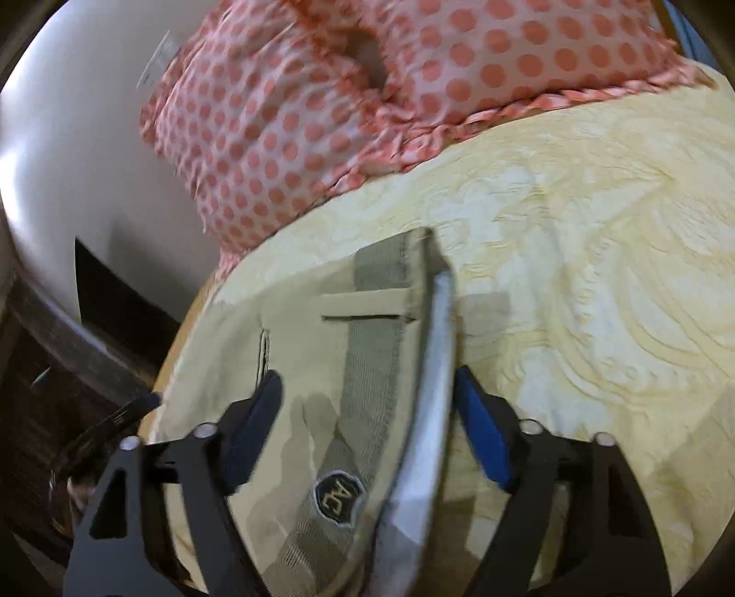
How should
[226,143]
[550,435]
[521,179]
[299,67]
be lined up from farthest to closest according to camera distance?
[226,143] → [299,67] → [521,179] → [550,435]

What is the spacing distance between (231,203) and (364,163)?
25.7 centimetres

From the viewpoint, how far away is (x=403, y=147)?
0.977ft

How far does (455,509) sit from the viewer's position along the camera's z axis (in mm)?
84

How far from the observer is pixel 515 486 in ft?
0.17

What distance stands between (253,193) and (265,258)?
0.365 ft

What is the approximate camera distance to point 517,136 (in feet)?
0.65

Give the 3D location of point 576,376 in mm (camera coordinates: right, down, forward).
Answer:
(80, 30, 85)

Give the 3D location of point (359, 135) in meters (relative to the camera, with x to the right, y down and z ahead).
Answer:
(-0.010, -0.210, 0.319)

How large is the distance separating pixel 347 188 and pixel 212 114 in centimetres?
28.0

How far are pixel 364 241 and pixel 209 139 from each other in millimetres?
364

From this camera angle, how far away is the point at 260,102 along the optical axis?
309mm

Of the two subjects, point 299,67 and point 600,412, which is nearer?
point 600,412

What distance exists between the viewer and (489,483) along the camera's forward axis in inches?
3.29

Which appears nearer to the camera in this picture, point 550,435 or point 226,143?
point 550,435

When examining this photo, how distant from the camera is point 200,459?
0.188 feet

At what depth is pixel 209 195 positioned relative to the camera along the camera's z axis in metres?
0.44
